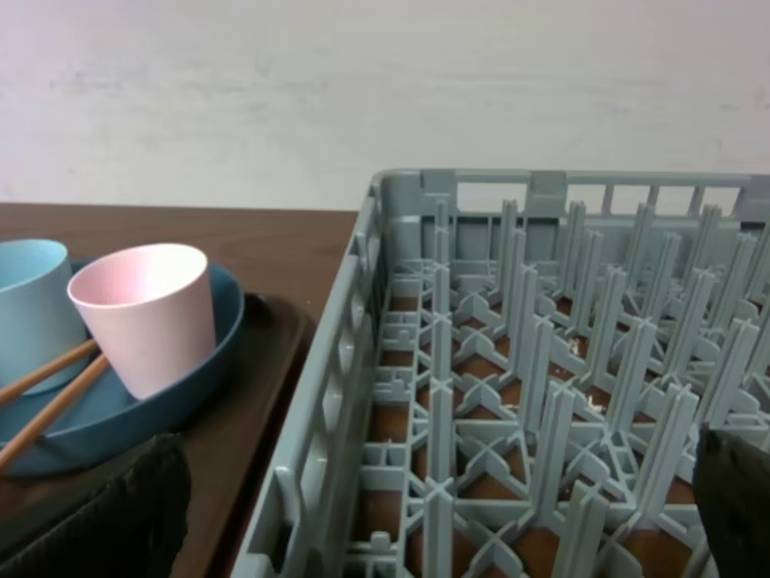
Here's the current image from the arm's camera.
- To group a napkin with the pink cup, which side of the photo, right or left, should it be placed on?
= left
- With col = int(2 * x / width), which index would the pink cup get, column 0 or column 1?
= column 0
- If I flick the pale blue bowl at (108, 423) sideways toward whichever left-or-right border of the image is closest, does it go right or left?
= left
